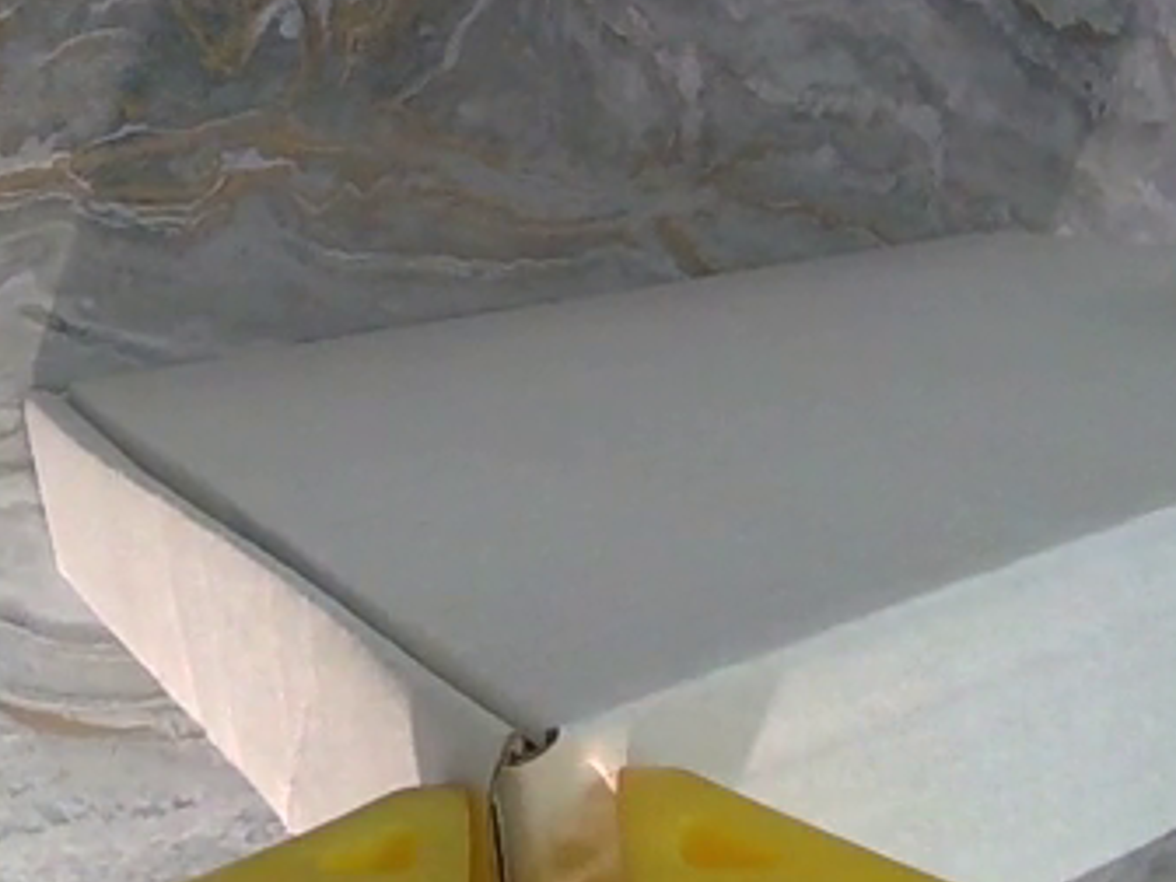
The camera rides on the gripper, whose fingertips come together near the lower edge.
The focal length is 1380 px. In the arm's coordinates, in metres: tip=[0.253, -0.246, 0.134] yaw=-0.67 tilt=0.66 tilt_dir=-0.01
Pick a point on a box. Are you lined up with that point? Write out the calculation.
Box: at (985, 551)
Where the gripper would land if it went straight down: (351, 728)
Gap right in the picture ≈ 0.043 m
Gap up in the picture ≈ 0.016 m
Picture right, in the arm's axes = (cos(yaw), sin(yaw)) = (cos(-0.67), sin(-0.67)) = (0.784, -0.621)
Picture up, in the arm's axes = (-sin(yaw), cos(yaw)) = (0.621, 0.784)
Move = gap right × picture right + gap up × picture up = 0.043 × (0.784, -0.621) + 0.016 × (0.621, 0.784) = (0.044, -0.014) m
New position = tip + move = (0.253, -0.246) + (0.044, -0.014) = (0.297, -0.260) m
Length of the move = √(0.044² + (-0.014)²) = 0.046 m
Lined up (within 0.02 m)? 0.046 ≥ 0.02, so no
